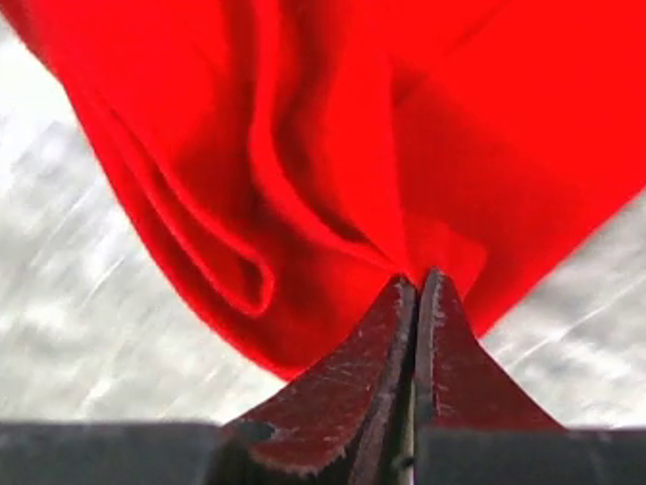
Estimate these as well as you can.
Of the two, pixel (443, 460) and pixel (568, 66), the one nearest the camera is pixel (443, 460).
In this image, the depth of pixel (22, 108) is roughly 0.279 metres.
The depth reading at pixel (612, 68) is 0.228 metres.
